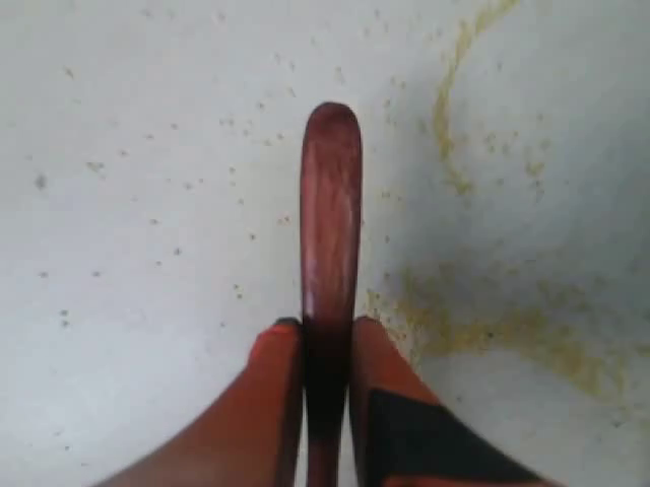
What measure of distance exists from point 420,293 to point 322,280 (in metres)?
0.063

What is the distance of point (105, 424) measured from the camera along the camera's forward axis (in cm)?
16.3

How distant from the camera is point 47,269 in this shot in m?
0.163

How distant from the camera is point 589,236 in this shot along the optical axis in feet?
0.482

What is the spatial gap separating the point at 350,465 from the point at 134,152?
4.66 inches

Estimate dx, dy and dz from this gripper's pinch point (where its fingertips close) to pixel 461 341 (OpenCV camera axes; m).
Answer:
(0.040, 0.004, 0.032)

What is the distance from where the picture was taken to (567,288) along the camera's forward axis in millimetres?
148

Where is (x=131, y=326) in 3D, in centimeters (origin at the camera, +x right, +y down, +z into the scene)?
(-6.1, 3.4, 16.1)

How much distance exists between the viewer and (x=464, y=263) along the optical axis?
0.494ft

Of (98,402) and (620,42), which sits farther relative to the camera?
(98,402)

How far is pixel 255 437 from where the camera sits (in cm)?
7.0

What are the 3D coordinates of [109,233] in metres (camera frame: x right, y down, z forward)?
(-0.068, 0.004, 0.160)

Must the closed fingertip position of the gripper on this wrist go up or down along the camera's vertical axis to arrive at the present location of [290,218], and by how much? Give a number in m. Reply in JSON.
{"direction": "up", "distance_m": 0.033}

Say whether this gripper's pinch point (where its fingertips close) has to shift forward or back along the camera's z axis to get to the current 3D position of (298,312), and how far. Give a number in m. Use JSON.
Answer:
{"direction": "forward", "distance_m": 0.036}

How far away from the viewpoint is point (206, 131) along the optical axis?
0.511 ft

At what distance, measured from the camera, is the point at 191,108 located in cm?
15.6

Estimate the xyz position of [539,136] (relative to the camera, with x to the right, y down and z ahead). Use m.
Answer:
(0.063, -0.025, 0.147)

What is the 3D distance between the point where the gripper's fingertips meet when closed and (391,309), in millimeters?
39

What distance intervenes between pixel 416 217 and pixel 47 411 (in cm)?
13.5

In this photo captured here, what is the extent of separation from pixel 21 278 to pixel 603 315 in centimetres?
18.0

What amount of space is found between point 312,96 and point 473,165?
0.053 meters

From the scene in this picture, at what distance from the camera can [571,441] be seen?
15.0 cm
